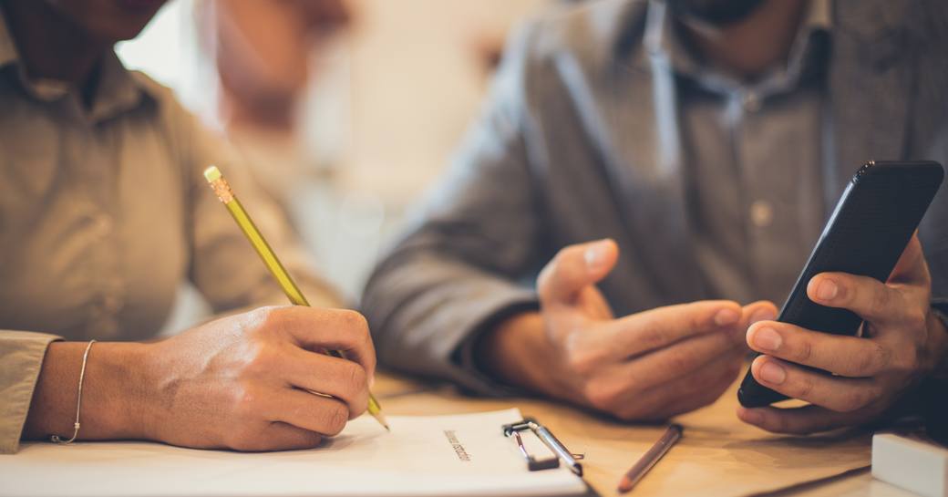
(1) What's the depth to the silver bracelet located at (77, 399)?
Solution: 49.7 cm.
(2) The spot at (870, 381) is how far from the black smartphone located at (857, 246)?
Solution: 8.2 cm.
(3) What's the straight distance from the spot at (136, 206) over to the yellow pencil located at (270, 261)?
Solution: 24.1 cm.
(4) Give an estimate of the distance between the spot at (728, 332) and the silver bracelet located at (77, 399).
Solution: 35.1 cm.
